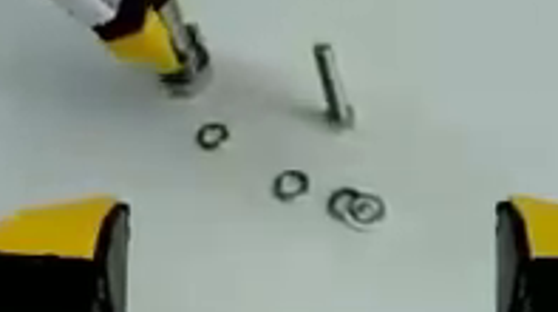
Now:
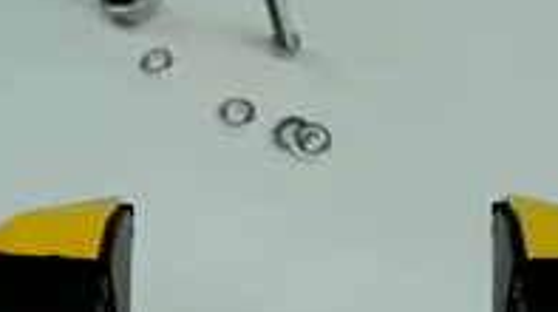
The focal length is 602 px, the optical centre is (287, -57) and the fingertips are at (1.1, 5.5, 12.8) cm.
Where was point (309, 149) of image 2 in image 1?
[363, 218]
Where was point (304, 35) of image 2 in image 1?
[356, 107]
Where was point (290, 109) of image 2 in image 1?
[343, 180]
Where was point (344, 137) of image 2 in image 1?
[395, 205]
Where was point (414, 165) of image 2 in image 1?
[464, 231]
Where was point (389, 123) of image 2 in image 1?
[437, 187]
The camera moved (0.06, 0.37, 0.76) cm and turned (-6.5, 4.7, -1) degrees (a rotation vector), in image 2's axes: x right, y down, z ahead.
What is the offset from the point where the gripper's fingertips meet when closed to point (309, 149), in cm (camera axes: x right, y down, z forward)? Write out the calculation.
Match in image 1: (363, 218)
Lens distortion: too large to triangulate
Depth ~ 27.8 cm
Right of the camera ~ 1.1 cm
Down from the camera ~ 9.9 cm
Offset = (right, down, depth) - fingertips = (1.1, 9.9, 27.8) - (1.1, 5.5, 12.8) = (0.0, 4.4, 15.0) cm
Between the fingers? no
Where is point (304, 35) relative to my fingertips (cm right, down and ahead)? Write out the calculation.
Match in image 1: (356, 107)
Lens distortion: small
Without the rotation = (356, 107) rotated by (6.5, -4.7, 1) degrees = (303, 35)
Shift in x = 303 - 304 = -1 px, too small to triangulate
Depth ~ 32.9 cm
Right of the camera = (x - centre x) * depth / focal length = (304 - 287) * 32.9 / 602 = 0.9 cm
Down from the camera = (y - centre y) * depth / focal length = (35 - (-57)) * 32.9 / 602 = 5.0 cm
Offset = (right, down, depth) - fingertips = (0.9, 5.0, 32.9) - (1.1, 5.5, 12.8) = (-0.2, -0.5, 20.1) cm
Between the fingers? no
